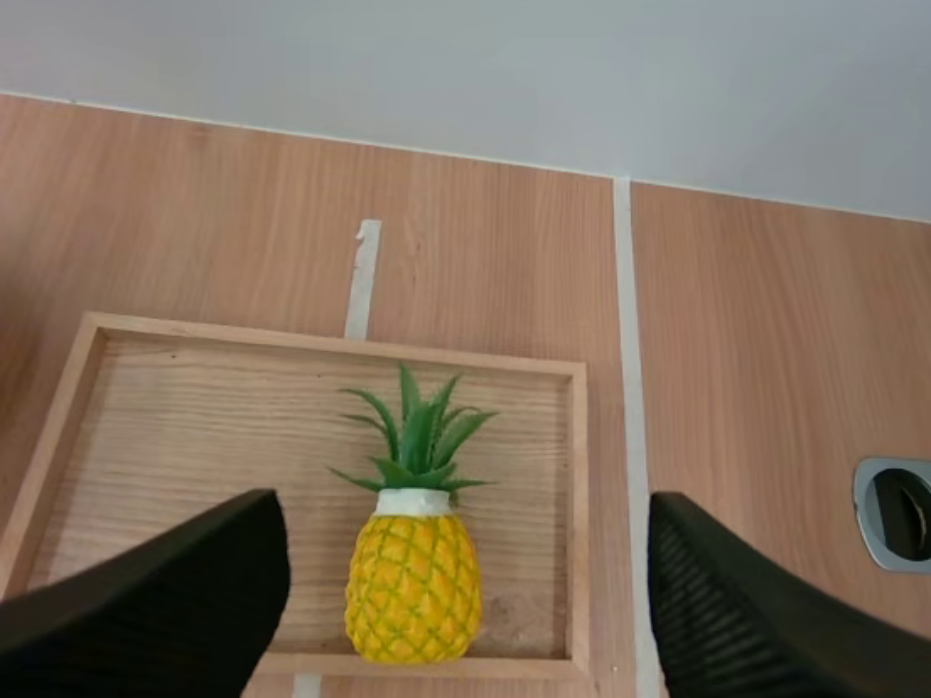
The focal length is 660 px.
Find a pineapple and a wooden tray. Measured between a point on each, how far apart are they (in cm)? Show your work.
Pineapple: pixel (414, 607), depth ≈ 26.3 cm
Wooden tray: pixel (174, 417), depth ≈ 32.8 cm
Difference across the image ≈ 15.1 cm
Depth difference = 32.8 - 26.3 = 6.5 cm
Total distance = √(difference across the image² + depth difference²) = √(15.1² + 6.5²) = 16.4 cm
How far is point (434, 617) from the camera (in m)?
0.264
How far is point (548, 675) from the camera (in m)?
0.299
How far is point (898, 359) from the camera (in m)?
0.440
